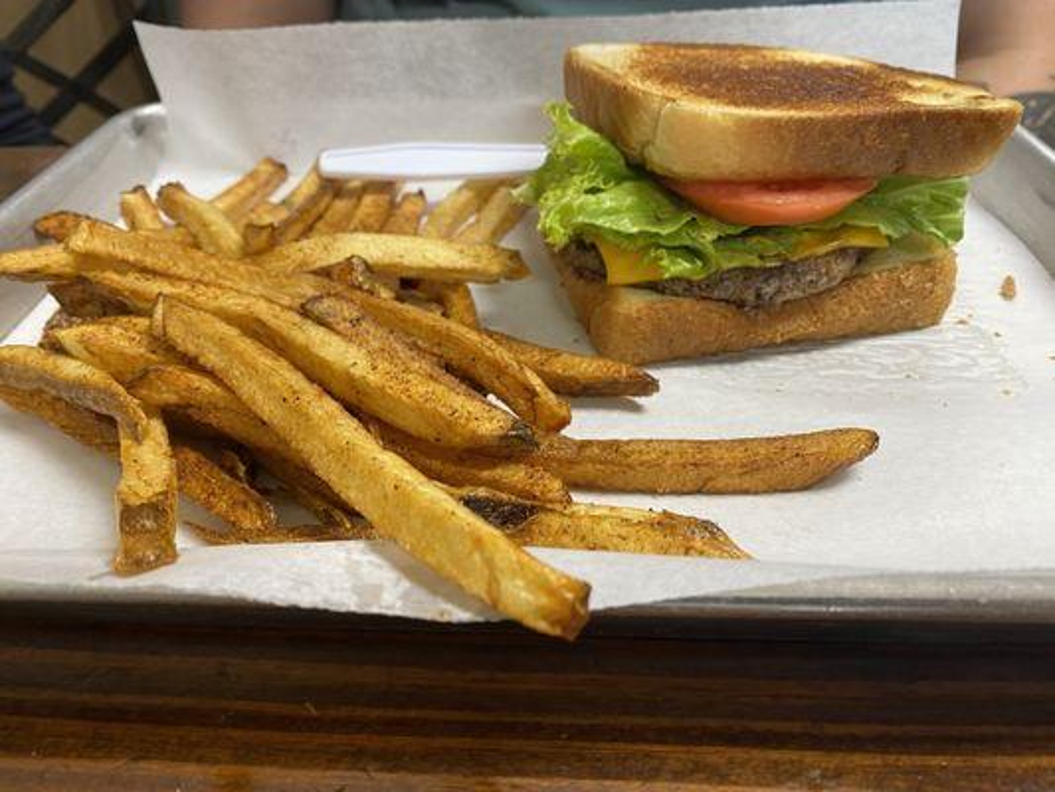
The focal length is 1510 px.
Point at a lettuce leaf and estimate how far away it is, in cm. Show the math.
Position in the image: (691, 234)
Endpoints: (517, 195), (960, 230)
Size in the image = √((960 − 517)² + (230 − 195)²) = 444 px
Actual size ≈ 12.9 cm
Distance from the camera = focal length × actual size ÷ size in the image = 1510 × 12.9 ÷ 444 = 43.9 cm
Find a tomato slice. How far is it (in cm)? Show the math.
Position in the image: (772, 198)
Endpoints: (670, 189), (873, 187)
Size in the image = √((873 − 670)² + (189 − 187)²) = 203 px
Actual size ≈ 5.7 cm
Distance from the camera = focal length × actual size ÷ size in the image = 1510 × 5.7 ÷ 203 = 42.4 cm
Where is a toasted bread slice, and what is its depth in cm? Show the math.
Position in the image: (778, 111)
Endpoints: (565, 88), (1008, 131)
Size in the image = √((1008 − 565)² + (131 − 88)²) = 445 px
Actual size ≈ 12.7 cm
Distance from the camera = focal length × actual size ÷ size in the image = 1510 × 12.7 ÷ 445 = 43.1 cm
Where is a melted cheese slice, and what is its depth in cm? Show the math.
Position in the image: (804, 250)
Endpoints: (606, 266), (883, 238)
Size in the image = √((883 − 606)² + (266 − 238)²) = 278 px
Actual size ≈ 8.0 cm
Distance from the camera = focal length × actual size ÷ size in the image = 1510 × 8.0 ÷ 278 = 43.5 cm
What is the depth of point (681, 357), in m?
0.443
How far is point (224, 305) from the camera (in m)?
0.353
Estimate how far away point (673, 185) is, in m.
0.437
